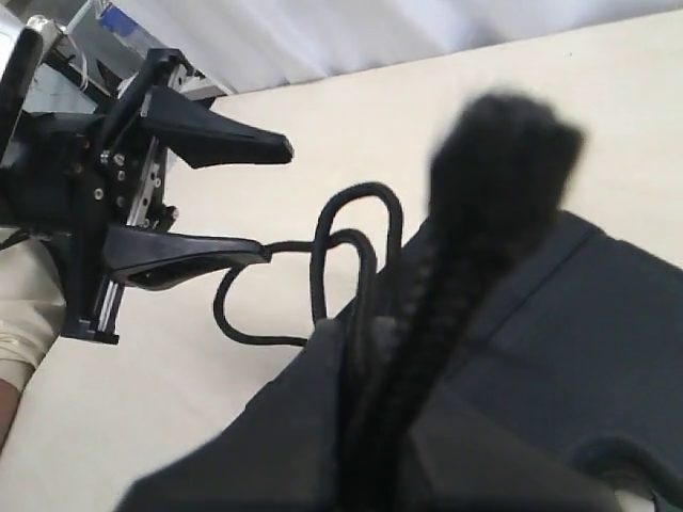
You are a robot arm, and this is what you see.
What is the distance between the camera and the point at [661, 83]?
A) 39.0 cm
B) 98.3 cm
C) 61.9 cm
A) 39.0 cm
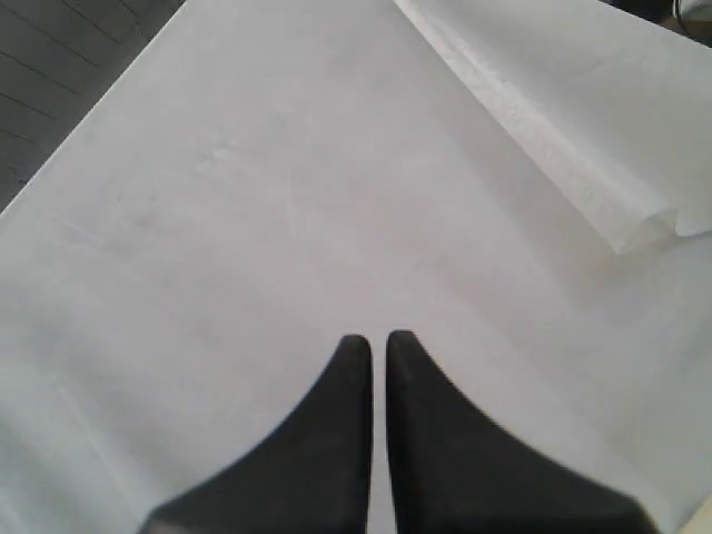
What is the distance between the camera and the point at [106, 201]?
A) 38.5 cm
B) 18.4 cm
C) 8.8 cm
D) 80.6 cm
D) 80.6 cm
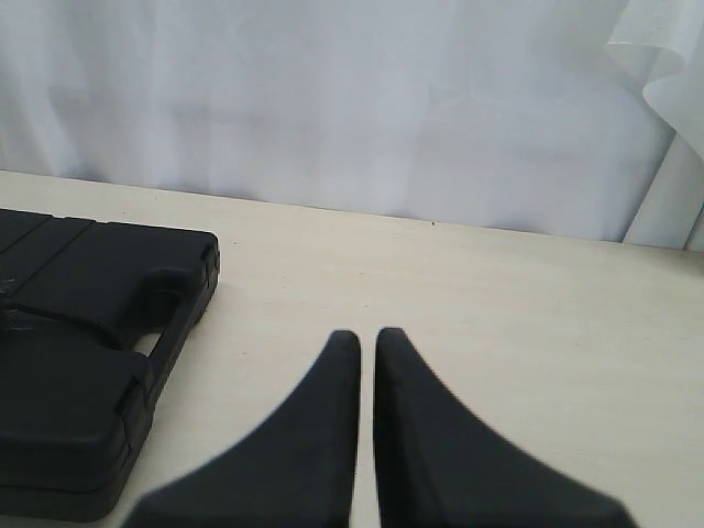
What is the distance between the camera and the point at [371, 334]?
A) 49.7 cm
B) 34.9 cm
A) 49.7 cm
